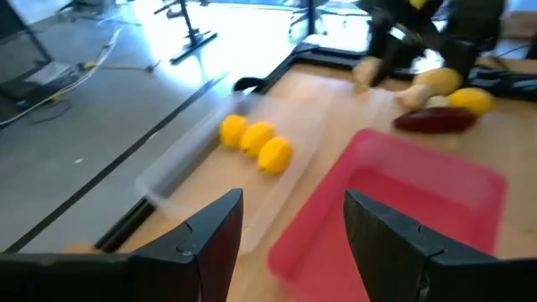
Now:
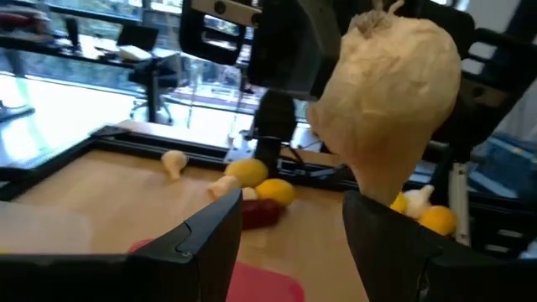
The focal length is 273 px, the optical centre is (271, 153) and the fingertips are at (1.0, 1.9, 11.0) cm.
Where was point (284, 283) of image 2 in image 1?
[483, 175]
